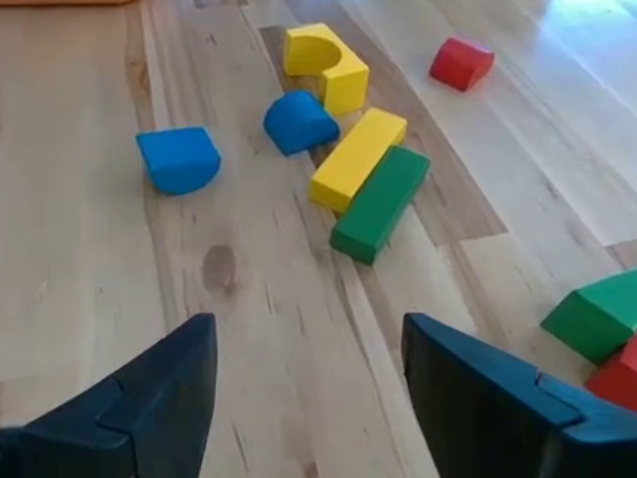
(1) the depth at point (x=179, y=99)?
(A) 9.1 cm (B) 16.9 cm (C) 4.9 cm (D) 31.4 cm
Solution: D
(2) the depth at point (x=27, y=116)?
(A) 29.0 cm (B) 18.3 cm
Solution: A
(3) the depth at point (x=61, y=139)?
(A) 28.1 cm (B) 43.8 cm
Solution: A
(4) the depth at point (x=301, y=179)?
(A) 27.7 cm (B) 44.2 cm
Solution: A
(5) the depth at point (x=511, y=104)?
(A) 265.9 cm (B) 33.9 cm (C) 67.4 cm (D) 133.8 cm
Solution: B
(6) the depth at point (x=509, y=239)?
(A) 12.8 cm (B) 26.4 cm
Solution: B
